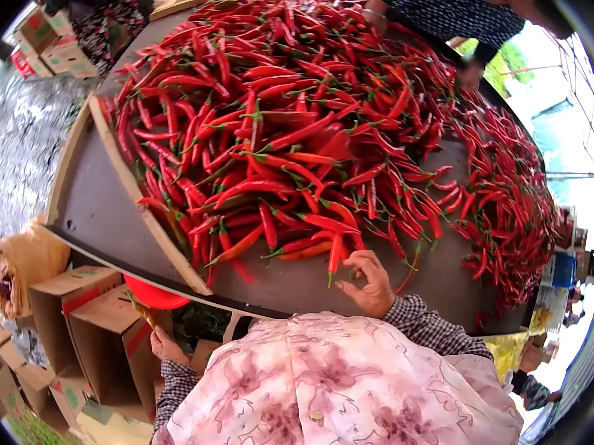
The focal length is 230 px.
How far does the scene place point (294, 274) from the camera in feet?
1.576

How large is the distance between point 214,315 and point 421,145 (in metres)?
1.150

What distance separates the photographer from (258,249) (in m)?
0.451

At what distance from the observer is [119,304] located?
0.676m

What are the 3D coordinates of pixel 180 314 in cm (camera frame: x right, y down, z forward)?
(-60.1, 47.3, 100.2)

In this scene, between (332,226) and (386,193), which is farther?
(386,193)

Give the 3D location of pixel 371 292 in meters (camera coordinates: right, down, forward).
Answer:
(0.124, 0.116, 0.355)

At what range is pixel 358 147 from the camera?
0.500 m

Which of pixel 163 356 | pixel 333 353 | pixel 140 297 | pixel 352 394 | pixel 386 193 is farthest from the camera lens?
pixel 140 297

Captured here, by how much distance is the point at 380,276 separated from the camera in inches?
13.79

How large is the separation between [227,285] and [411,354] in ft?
1.237

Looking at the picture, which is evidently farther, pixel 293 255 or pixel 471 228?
pixel 471 228

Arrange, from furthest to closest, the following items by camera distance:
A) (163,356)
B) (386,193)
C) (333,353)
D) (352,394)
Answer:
(386,193) → (163,356) → (333,353) → (352,394)

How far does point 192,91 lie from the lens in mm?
398

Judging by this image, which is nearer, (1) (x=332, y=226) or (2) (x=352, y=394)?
(2) (x=352, y=394)

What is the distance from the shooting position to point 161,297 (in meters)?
0.807

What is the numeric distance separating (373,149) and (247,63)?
35.7 cm

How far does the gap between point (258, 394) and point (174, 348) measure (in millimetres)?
333

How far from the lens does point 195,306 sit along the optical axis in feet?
3.310

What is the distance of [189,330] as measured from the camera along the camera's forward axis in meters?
1.015

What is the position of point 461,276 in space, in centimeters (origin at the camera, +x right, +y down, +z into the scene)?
(54.2, 17.3, 59.4)

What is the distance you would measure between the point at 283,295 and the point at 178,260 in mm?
233

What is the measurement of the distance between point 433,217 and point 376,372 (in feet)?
1.672
